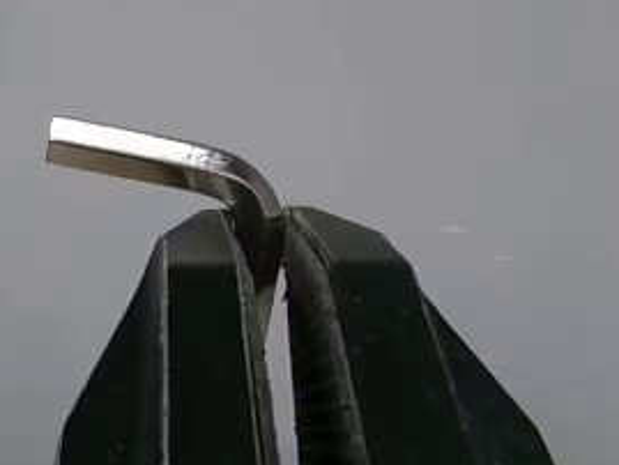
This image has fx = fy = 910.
**Question:** Compare the spot at pixel x=403, y=364 with the loose hex key at x=169, y=166: which one is closer to the camera? Return JSON.
**Answer:** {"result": "spot at pixel x=403, y=364"}

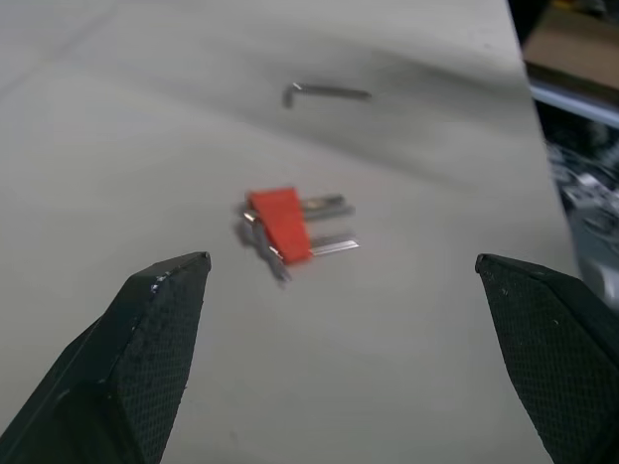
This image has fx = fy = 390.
**Question:** Compare the spot at pixel x=410, y=79 with the holder at x=281, y=225: which one is closer to the camera? Return JSON.
**Answer:** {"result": "holder at x=281, y=225"}

